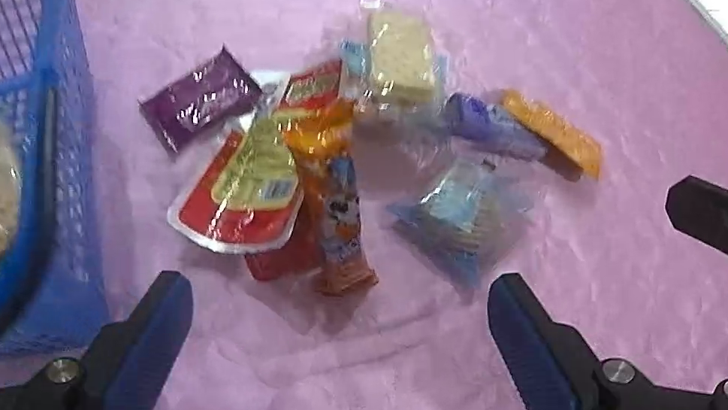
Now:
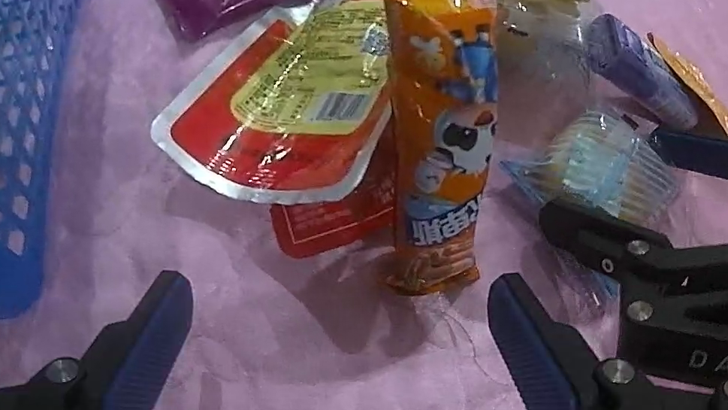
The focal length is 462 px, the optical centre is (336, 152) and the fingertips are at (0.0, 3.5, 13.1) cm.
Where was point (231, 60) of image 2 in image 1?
[207, 165]
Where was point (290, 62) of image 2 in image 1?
[244, 161]
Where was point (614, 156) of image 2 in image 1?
[470, 192]
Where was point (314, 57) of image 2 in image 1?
[259, 156]
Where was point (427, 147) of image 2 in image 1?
[323, 212]
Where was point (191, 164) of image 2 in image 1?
[194, 235]
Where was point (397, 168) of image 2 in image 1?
[313, 223]
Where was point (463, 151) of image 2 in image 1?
[342, 214]
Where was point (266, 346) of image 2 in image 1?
[254, 337]
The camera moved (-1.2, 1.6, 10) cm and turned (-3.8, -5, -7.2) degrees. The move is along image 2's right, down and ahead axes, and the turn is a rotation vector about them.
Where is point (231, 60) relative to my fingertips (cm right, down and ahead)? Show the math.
Same point in image 1: (207, 165)
Lens distortion: small
Corrected for the turn = (207, 165) rotated by (3.8, 5, 7.2) degrees = (251, 121)
Parallax in y = 121 − 60 = 61 px
Pixels from centre = 121 − 152 = -31 px
Depth = (focal length × move down − pixels from centre × move ahead) / parallax = (462 × 1.6 − (-31) × 10) / 61 = (739.2 − (-310)) / 61 = 1049.2 / 61 = 17.2 cm
Right of the camera = (x − centre x) × depth / focal length = (231 − 336) × 17.2 / 462 = -3.9 cm
Down from the camera = (y − centre y) × depth / focal length = (60 − 152) × 17.2 / 462 = -3.4 cm
Offset = (right, down, depth) − fingertips = (-3.9, -3.4, 17.2) − (0.0, 3.5, 13.1) = (-3.9, -6.9, 4.1) cm
Is that point where the fingertips would close? no
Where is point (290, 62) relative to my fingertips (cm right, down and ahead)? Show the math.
Same point in image 1: (244, 161)
Lens distortion: small
Corrected for the turn = (244, 161) rotated by (3.8, 5, 7.2) degrees = (287, 122)
Parallax in y = 122 − 62 = 60 px
Pixels from centre = 122 − 152 = -30 px
Depth = (focal length × move down − pixels from centre × move ahead) / parallax = (462 × 1.6 − (-30) × 10) / 60 = (739.2 − (-300)) / 60 = 1039.2 / 60 = 17.3 cm
Right of the camera = (x − centre x) × depth / focal length = (290 − 336) × 17.3 / 462 = -1.7 cm
Down from the camera = (y − centre y) × depth / focal length = (62 − 152) × 17.3 / 462 = -3.4 cm
Offset = (right, down, depth) − fingertips = (-1.7, -3.4, 17.3) − (0.0, 3.5, 13.1) = (-1.7, -6.9, 4.2) cm
Is that point where the fingertips would close? no
